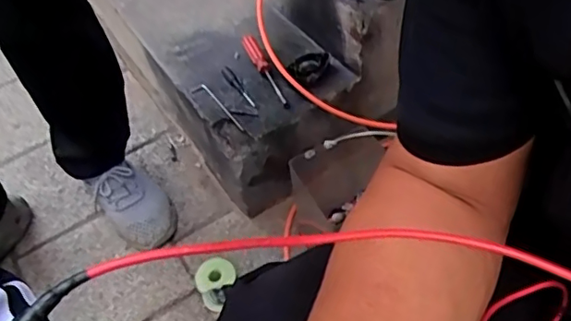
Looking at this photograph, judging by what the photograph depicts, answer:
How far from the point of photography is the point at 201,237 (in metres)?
1.016

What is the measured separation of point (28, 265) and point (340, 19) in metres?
0.649

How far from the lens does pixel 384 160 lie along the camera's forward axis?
1.238ft

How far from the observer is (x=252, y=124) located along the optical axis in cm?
92.1

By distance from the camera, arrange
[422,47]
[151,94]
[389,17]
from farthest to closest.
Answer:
[151,94], [389,17], [422,47]

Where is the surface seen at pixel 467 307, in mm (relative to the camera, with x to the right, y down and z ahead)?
(101, 82, 322)

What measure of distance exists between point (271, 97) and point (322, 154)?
12.6 cm

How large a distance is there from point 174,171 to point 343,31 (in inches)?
16.22

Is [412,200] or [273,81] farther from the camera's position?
[273,81]

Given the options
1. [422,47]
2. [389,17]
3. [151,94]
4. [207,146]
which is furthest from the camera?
[151,94]

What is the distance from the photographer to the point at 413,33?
1.089ft

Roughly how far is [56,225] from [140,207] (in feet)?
0.547

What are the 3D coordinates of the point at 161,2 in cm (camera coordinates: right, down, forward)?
(-24.8, -31.7, 115.9)

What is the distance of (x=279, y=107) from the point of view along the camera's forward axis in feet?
3.082

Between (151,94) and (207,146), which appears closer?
(207,146)

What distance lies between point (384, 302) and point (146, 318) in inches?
27.87

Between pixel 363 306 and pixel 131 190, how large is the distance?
77.4cm

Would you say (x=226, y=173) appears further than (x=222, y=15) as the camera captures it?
No

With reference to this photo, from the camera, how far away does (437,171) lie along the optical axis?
0.344 metres

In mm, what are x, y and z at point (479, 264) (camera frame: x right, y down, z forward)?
(113, 60, 336)

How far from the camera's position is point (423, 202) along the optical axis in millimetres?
347

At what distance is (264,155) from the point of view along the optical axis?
0.949 meters

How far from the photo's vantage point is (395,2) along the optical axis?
892 millimetres
